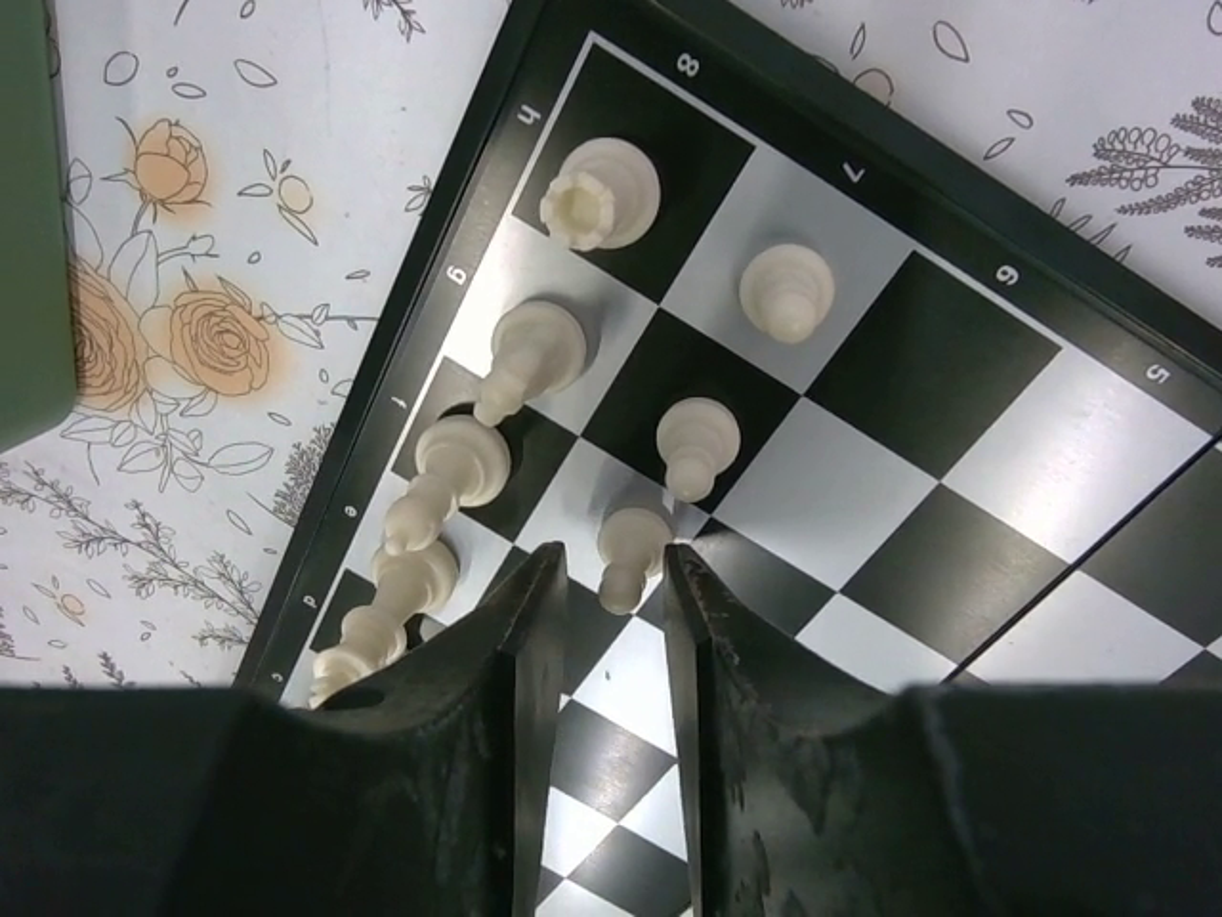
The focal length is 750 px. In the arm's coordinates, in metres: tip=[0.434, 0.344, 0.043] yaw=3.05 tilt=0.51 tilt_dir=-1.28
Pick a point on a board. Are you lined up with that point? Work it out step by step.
Board: pixel (969, 491)
Spot straight below the gripper: (609, 563)
Error right in the image: about 0.068 m
Error up in the image: about 0.015 m
Image right, in the arm's axes = (cos(yaw), sin(yaw)) = (cos(3.05), sin(3.05)) = (-0.996, 0.091)
Image up, in the arm's axes = (-sin(yaw), cos(yaw)) = (-0.091, -0.996)
Move = error right * image right + error up * image up = 0.068 * (-0.996, 0.091) + 0.015 * (-0.091, -0.996) = (-0.069, -0.009) m
Goal = tip + move = (0.434, 0.344) + (-0.069, -0.009) = (0.365, 0.335) m
Length of the move = sqrt((-0.069)^2 + (-0.009)^2) = 0.070 m
Lined up (within 0.02 m)? 0.070 >= 0.02, so no
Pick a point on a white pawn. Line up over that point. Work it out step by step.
White pawn: pixel (697, 430)
Spot straight below the gripper: (609, 563)
Error right in the image: about 0.016 m
Error up in the image: about 0.029 m
Image right, in the arm's axes = (cos(yaw), sin(yaw)) = (cos(3.05), sin(3.05)) = (-0.996, 0.091)
Image up, in the arm's axes = (-sin(yaw), cos(yaw)) = (-0.091, -0.996)
Move = error right * image right + error up * image up = 0.016 * (-0.996, 0.091) + 0.029 * (-0.091, -0.996) = (-0.019, -0.027) m
Goal = tip + move = (0.434, 0.344) + (-0.019, -0.027) = (0.415, 0.317) m
Length of the move = sqrt((-0.019)^2 + (-0.027)^2) = 0.033 m
Lined up already (within 0.02 m)? 0.033 >= 0.02, so no
